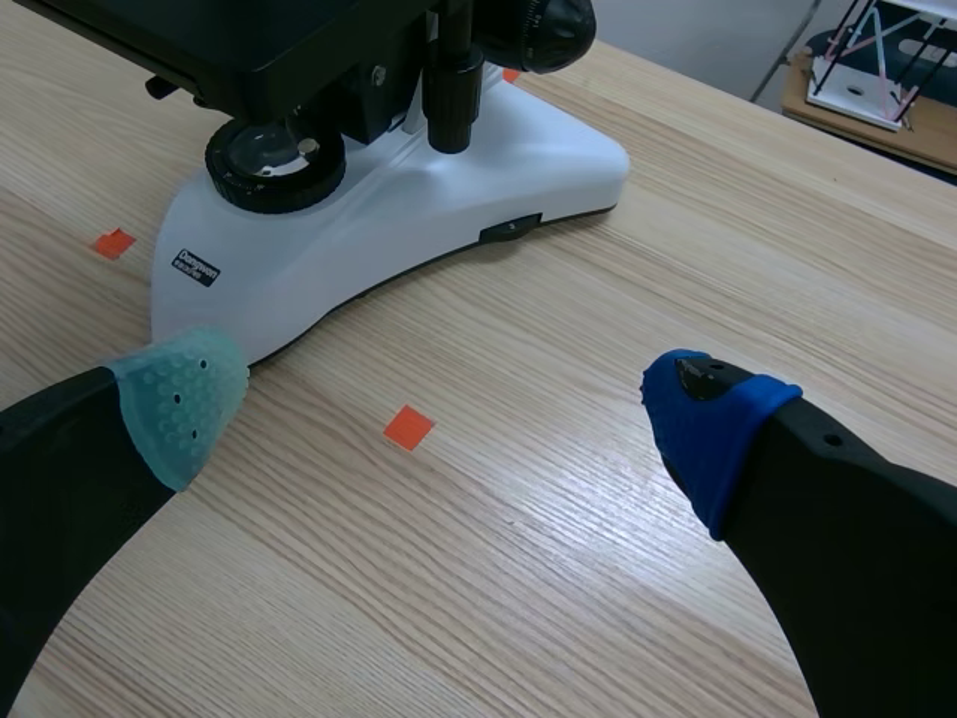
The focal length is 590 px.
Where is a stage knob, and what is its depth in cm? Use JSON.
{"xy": [452, 90], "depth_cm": 25.7}
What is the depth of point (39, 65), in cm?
42.0
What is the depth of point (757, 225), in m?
0.403
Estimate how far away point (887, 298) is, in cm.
37.9
